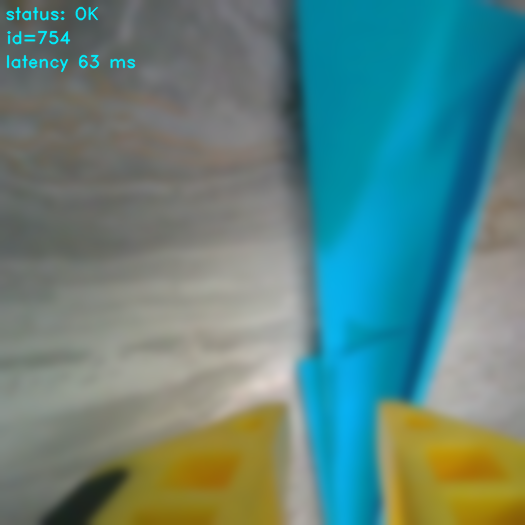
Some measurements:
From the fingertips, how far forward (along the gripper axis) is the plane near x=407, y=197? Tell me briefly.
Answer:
About 5.2 centimeters along the axis.
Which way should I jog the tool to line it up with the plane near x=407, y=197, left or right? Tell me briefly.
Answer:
Right!
